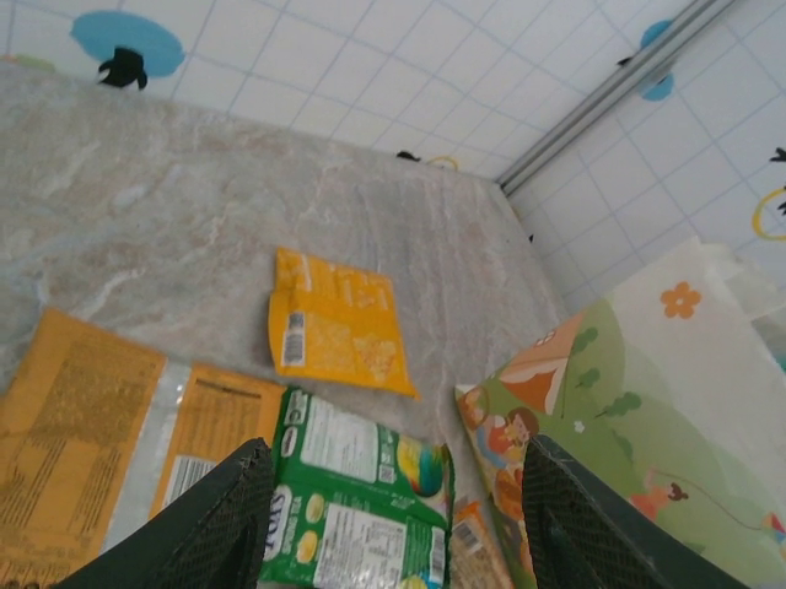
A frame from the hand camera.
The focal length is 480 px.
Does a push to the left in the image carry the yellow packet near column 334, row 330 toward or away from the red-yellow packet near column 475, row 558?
Away from
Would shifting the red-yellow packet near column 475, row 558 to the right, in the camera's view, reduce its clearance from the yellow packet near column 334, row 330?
No
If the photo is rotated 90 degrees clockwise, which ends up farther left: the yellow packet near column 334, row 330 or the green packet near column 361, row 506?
The green packet
